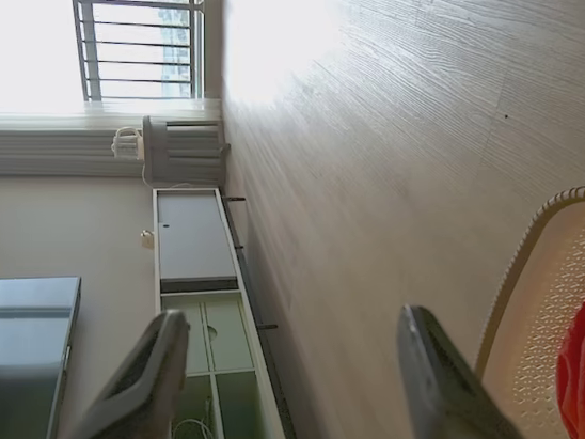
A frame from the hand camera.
Depth to the spot at pixel (178,128), please. Answer in a sentence.
Its depth is about 352cm.
Report the depth value at the spot at pixel (254,10). Answer in a sentence.
The spot at pixel (254,10) sits about 246cm away.
Any idea how far the spot at pixel (237,347) is from the spot at pixel (254,10)? Tell me briefly.
155cm or so.
